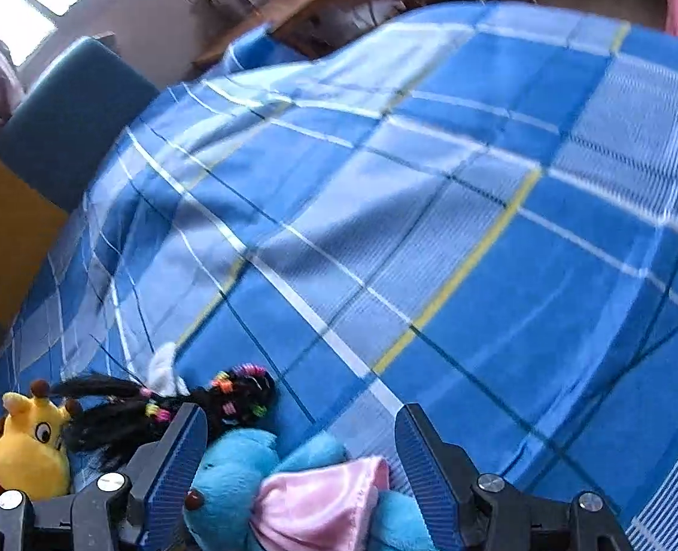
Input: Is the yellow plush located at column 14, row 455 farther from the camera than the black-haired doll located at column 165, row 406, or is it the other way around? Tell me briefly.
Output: The yellow plush lies farther out.
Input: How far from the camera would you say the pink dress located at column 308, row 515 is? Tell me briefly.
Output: 5.2 inches from the camera.
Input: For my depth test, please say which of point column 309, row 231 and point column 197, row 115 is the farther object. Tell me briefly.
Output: Probably point column 197, row 115.
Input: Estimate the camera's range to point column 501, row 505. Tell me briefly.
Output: Approximately 2.6 inches.
